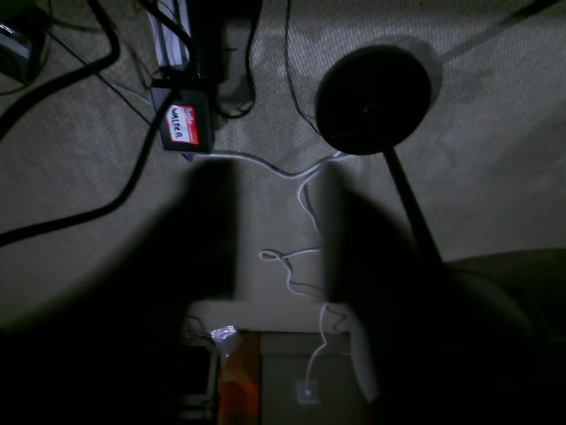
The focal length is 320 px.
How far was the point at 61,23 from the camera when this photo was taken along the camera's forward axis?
0.469m

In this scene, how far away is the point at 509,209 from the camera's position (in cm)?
73.6

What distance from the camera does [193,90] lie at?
50.7 cm

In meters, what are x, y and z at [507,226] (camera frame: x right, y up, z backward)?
(0.533, -0.034, -0.778)

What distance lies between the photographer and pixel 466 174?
662mm

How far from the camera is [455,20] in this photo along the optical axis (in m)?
0.463

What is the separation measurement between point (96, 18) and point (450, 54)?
0.533 metres

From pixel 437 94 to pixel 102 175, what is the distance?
66.2cm

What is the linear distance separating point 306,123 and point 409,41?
7.99 inches

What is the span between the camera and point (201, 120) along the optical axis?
0.544 m

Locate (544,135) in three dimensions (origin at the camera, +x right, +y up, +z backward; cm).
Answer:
(47.9, 14.1, -60.2)

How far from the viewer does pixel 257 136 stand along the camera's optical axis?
2.001ft

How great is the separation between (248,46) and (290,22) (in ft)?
0.239

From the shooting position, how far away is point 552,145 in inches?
24.27

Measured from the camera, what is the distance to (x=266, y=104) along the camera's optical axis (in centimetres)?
56.5

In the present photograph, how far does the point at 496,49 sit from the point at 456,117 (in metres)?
0.115

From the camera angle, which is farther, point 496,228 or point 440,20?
point 496,228

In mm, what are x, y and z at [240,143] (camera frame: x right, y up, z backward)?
(-83, 133, -620)

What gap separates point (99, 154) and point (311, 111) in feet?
1.404

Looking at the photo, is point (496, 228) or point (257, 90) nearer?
point (257, 90)
